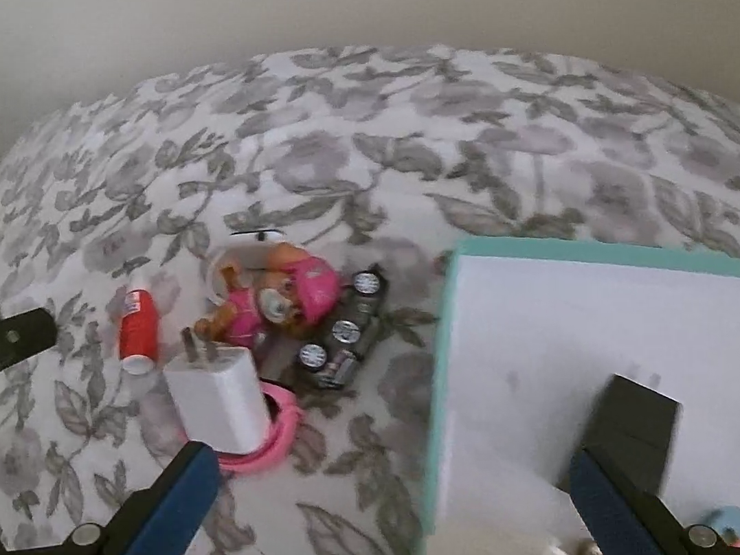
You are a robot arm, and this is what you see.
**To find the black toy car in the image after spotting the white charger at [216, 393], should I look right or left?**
Right

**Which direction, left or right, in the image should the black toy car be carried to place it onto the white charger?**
Left

